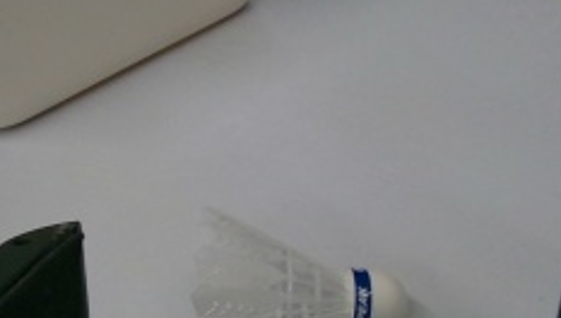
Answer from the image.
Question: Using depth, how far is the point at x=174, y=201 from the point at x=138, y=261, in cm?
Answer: 4.2

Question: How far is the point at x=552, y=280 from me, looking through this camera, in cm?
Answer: 20.9

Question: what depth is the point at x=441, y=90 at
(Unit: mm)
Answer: 323

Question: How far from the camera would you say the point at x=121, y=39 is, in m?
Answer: 0.368

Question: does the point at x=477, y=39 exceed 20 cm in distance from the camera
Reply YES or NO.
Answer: YES.

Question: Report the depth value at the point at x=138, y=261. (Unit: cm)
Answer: 24.7

